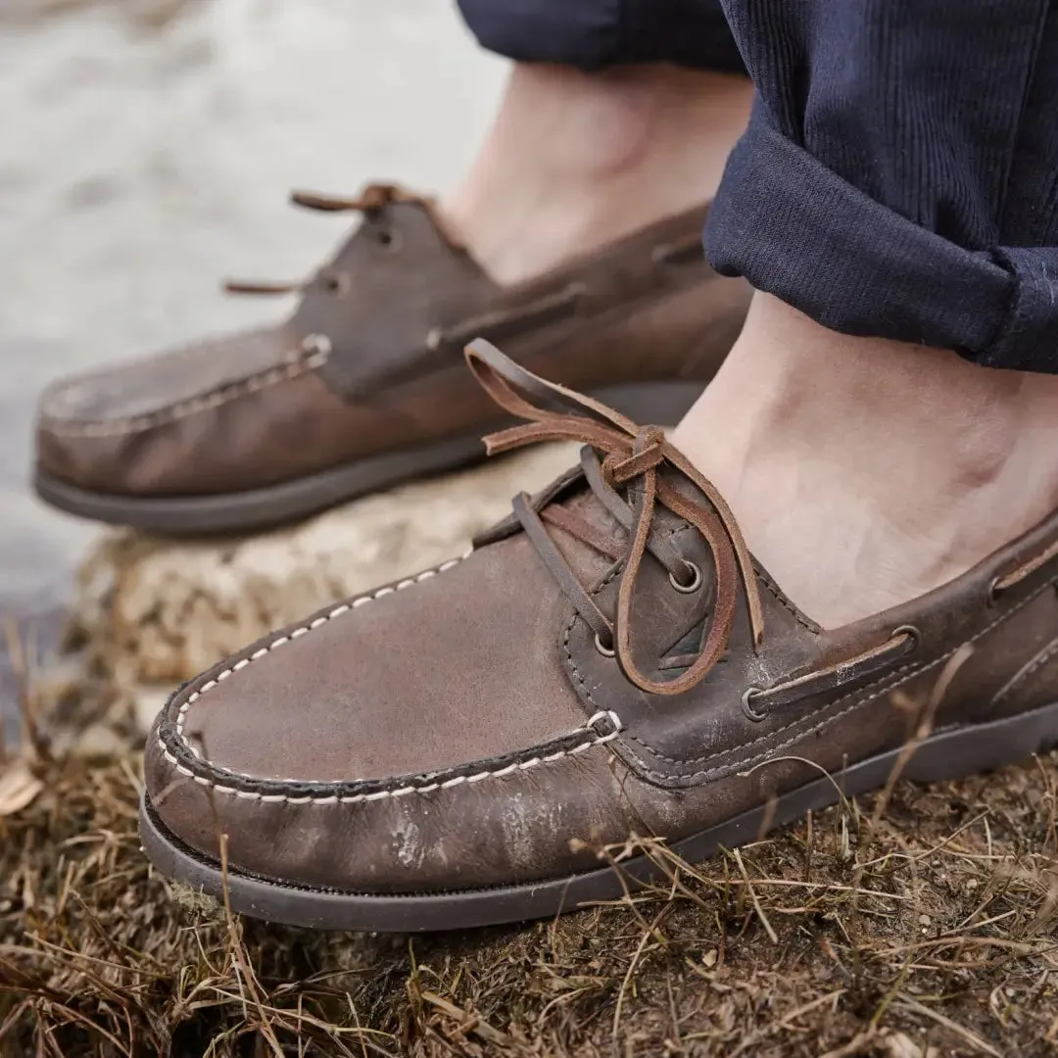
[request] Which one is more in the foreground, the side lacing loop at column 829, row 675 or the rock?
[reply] The side lacing loop.
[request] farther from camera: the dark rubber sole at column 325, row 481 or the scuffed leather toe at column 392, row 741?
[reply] The dark rubber sole.
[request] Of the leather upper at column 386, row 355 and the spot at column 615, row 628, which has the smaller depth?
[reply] The spot at column 615, row 628.
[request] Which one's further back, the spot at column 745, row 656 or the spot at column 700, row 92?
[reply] The spot at column 700, row 92.
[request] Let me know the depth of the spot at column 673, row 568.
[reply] 439 mm.
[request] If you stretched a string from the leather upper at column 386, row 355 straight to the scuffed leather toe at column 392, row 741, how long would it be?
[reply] 169 mm.
